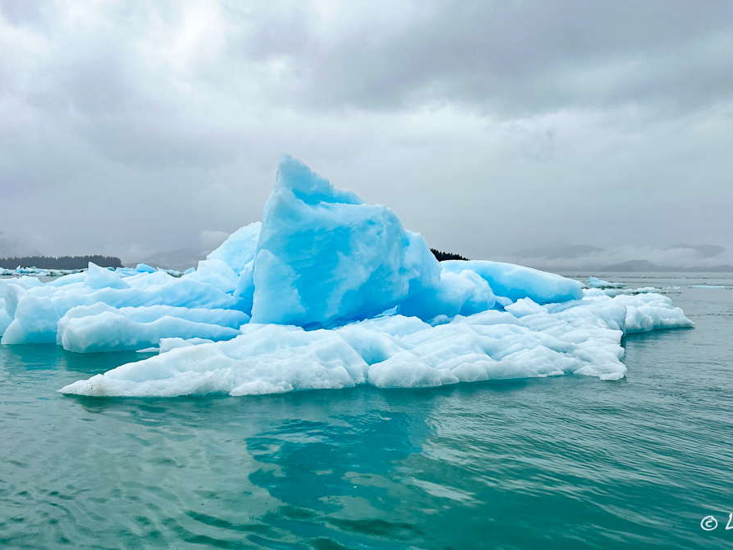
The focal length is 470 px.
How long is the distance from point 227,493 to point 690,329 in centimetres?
1901

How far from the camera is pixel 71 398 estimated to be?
725cm

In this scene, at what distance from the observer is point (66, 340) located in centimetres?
1153

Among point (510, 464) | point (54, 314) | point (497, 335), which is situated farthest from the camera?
point (54, 314)

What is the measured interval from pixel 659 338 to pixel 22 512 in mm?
16757

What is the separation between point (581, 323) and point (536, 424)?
829 centimetres

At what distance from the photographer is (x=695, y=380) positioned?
8.93 meters

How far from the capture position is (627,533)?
3493mm

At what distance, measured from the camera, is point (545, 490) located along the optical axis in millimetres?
4194

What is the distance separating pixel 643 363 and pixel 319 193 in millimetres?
8767

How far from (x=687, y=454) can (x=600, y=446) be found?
87 centimetres

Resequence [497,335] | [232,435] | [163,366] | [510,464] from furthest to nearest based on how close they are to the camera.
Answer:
1. [497,335]
2. [163,366]
3. [232,435]
4. [510,464]

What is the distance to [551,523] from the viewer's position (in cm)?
365

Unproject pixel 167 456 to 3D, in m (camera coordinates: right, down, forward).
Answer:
(-2.07, 1.89, 4.96)

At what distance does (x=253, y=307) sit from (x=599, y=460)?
28.6 ft

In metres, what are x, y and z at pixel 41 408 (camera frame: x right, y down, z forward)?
(-4.52, 1.86, 6.66)

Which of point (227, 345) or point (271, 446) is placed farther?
point (227, 345)

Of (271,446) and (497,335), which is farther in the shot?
(497,335)

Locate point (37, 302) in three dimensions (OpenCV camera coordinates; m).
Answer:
(-8.68, 0.73, 12.61)

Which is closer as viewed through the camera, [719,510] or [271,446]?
[719,510]

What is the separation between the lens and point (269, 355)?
332 inches

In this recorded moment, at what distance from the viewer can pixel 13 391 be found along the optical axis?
7.67 m

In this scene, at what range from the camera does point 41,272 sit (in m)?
77.5
